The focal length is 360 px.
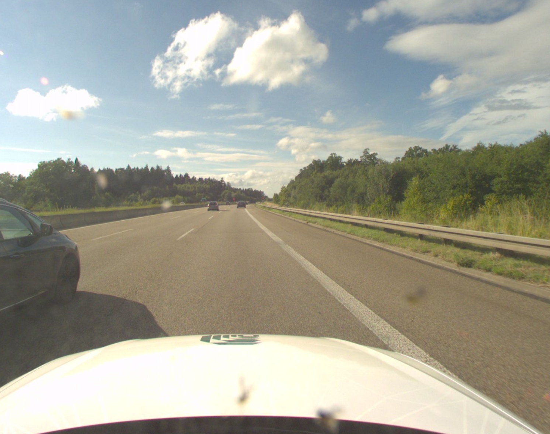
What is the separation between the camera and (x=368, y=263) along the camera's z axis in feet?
30.2

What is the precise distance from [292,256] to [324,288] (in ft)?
11.9

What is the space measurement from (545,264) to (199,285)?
6.67 m

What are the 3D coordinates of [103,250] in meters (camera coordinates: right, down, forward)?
(-5.51, 1.05, 10.85)

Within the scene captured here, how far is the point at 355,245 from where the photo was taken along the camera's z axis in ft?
41.2

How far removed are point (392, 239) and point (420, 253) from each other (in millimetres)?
2259

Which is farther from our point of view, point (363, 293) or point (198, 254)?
point (198, 254)

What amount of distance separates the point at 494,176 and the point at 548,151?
7.73 m

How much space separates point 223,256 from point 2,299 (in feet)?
21.2

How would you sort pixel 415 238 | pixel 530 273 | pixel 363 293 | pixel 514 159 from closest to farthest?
pixel 363 293
pixel 530 273
pixel 415 238
pixel 514 159

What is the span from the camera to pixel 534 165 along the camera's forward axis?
49.4 meters

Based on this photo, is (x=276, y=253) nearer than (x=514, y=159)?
Yes

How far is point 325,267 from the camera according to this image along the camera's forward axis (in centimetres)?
840

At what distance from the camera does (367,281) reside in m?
7.11

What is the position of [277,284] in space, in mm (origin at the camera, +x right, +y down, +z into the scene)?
(-4, 1192, 6627)

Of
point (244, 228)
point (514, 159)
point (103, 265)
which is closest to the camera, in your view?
point (103, 265)

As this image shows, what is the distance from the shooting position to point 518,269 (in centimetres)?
771

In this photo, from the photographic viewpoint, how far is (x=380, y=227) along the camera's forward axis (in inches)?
644

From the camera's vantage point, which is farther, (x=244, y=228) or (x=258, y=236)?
(x=244, y=228)

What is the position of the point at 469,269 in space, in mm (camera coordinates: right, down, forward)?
(4120, 1098, 8518)

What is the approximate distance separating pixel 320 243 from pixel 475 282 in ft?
19.9

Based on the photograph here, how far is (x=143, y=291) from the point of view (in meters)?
5.89

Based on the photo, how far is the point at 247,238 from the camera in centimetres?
1433
